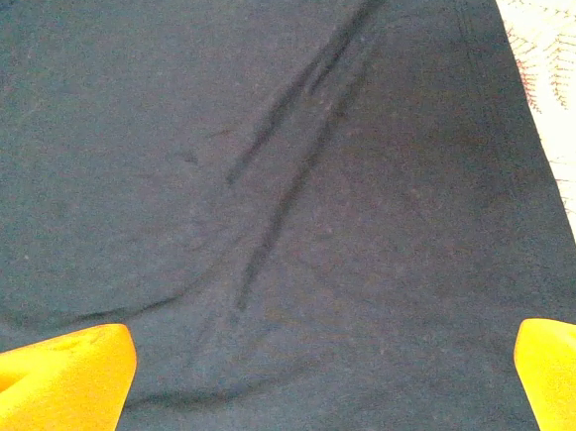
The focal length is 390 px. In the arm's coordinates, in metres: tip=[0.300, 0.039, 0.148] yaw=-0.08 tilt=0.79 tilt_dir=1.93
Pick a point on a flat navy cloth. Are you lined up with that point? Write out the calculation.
Flat navy cloth: at (297, 173)
Where the gripper would land, going straight down: (420, 314)
Error right in the image: about -0.073 m
Error up in the image: about 0.090 m
Image right, in the arm's axes = (cos(yaw), sin(yaw)) = (cos(-0.08), sin(-0.08)) = (0.997, -0.080)
Image up, in the arm's axes = (-sin(yaw), cos(yaw)) = (0.080, 0.997)
Move = error right * image right + error up * image up = -0.073 * (0.997, -0.080) + 0.090 * (0.080, 0.997) = (-0.066, 0.096) m
Goal = tip + move = (0.300, 0.039) + (-0.066, 0.096) = (0.234, 0.135) m
Distance to move = sqrt((-0.066)^2 + 0.096^2) = 0.116 m
Lined up (within 0.02 m)? 0.116 >= 0.02, so no
